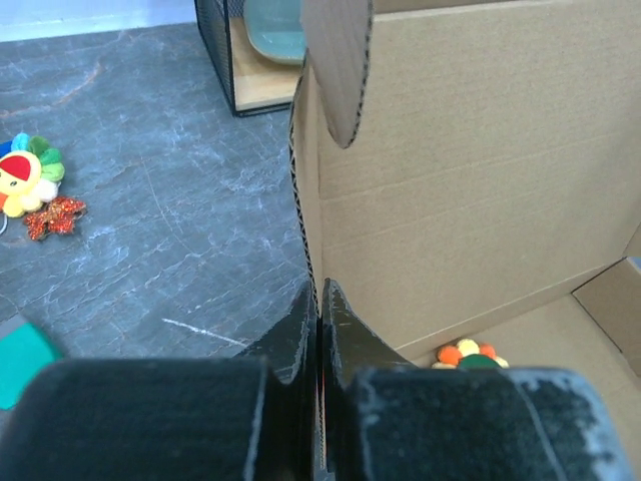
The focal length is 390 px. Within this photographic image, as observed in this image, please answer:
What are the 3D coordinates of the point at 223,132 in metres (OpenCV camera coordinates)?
(-0.102, -0.109, 0.392)

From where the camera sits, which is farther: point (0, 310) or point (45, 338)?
point (0, 310)

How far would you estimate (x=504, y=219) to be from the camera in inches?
8.50

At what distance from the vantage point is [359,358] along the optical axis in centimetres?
8.0

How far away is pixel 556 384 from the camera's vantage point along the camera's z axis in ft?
0.109

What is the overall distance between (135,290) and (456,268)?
233 mm

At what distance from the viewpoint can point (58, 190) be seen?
13.14 inches

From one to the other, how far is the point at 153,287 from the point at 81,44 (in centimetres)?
32.0

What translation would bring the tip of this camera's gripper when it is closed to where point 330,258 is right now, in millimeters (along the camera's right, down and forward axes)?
(3, -11, 27)

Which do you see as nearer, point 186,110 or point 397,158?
point 397,158

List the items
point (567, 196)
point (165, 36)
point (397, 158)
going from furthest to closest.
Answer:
point (165, 36) > point (567, 196) > point (397, 158)

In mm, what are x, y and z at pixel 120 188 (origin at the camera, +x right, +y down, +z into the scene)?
(-181, -46, 343)

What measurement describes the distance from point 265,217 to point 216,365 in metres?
0.316

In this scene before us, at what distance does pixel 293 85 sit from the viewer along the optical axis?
1.377ft

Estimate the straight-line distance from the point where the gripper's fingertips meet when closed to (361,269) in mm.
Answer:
46

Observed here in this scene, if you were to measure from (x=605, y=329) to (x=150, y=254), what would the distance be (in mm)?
382

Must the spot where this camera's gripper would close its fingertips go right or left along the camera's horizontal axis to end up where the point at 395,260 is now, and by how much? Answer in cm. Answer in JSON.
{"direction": "right", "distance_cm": 3.6}

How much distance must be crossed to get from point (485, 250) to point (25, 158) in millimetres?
358

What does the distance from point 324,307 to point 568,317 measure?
301mm

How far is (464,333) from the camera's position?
29.1 centimetres

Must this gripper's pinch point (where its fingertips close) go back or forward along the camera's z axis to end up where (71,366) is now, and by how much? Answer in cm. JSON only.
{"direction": "back", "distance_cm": 11.5}

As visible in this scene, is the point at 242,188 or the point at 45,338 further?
the point at 242,188

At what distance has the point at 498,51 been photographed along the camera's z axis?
0.148 m

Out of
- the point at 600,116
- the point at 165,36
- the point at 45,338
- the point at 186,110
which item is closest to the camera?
the point at 600,116

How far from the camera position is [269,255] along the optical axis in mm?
328

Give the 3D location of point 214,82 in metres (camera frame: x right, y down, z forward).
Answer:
(-0.122, -0.174, 0.428)

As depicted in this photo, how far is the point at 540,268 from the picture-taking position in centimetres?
26.7
